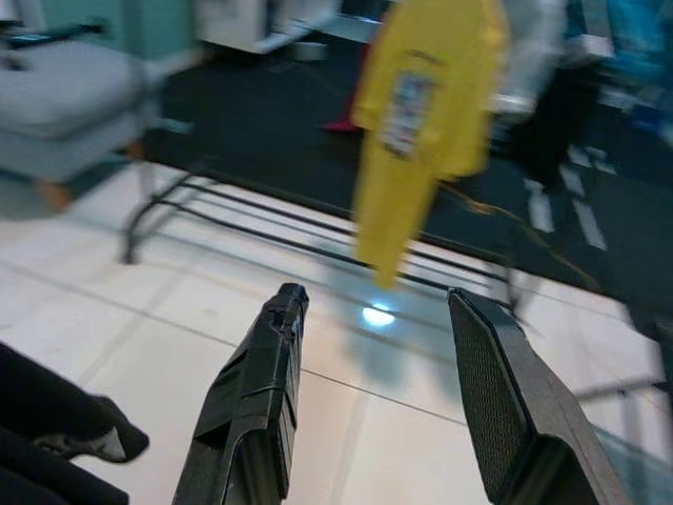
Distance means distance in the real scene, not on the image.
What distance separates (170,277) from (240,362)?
111.7 centimetres

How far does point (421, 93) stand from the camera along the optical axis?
0.780 meters

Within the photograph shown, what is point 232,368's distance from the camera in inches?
3.06

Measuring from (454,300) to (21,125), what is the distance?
118.5cm

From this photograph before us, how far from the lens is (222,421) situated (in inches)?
2.62

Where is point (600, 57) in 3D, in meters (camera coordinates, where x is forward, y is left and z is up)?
(0.592, -0.369, 0.267)

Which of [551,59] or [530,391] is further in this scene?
[551,59]

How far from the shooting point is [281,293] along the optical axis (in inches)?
4.41

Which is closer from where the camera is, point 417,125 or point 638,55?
point 638,55

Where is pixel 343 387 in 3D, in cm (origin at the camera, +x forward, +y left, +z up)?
(93.7, -1.1, -31.3)

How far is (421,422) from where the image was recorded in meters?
0.903

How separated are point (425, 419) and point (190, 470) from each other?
936 mm

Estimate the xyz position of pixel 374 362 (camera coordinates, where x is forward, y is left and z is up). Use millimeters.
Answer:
(1003, -87, -274)

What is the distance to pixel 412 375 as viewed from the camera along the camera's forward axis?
3.250 ft

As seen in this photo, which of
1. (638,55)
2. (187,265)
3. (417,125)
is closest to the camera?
(638,55)

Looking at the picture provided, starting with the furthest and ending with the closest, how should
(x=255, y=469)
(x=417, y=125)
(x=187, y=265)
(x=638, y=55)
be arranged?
(x=187, y=265) > (x=417, y=125) > (x=638, y=55) > (x=255, y=469)

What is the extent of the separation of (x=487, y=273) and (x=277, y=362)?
1.310 metres

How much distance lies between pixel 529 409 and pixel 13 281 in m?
1.232

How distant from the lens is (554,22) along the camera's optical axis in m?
0.582

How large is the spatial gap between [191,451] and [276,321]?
0.028 metres

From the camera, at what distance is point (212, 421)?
0.068 metres

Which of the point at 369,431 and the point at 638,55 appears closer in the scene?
the point at 638,55

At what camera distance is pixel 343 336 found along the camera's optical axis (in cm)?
104.8
